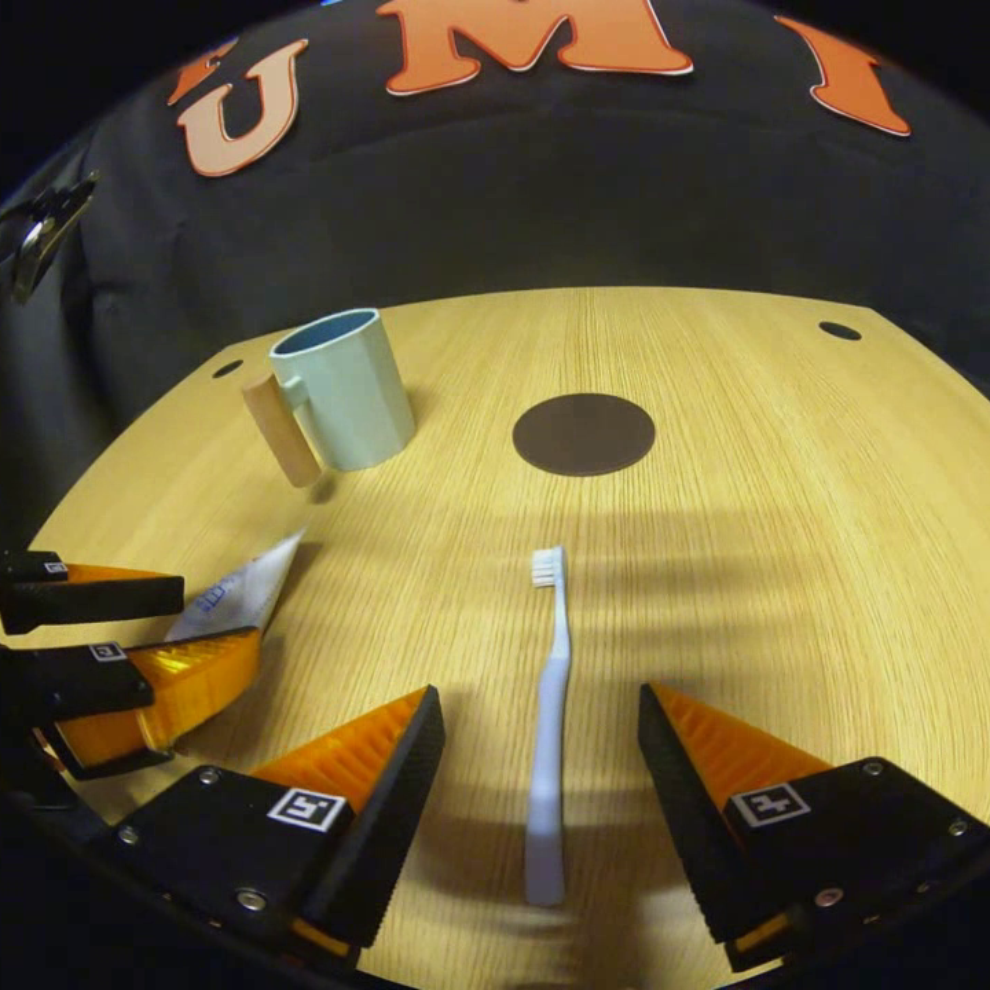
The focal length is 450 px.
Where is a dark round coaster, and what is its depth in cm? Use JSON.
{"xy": [580, 435], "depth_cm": 27.0}
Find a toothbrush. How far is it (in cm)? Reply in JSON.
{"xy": [545, 864], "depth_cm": 11.2}
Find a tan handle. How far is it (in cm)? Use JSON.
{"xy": [270, 410], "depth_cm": 19.8}
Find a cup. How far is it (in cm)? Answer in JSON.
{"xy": [330, 396], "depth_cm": 23.7}
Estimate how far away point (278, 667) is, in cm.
18.5
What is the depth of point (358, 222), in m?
0.449
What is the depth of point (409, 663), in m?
0.181
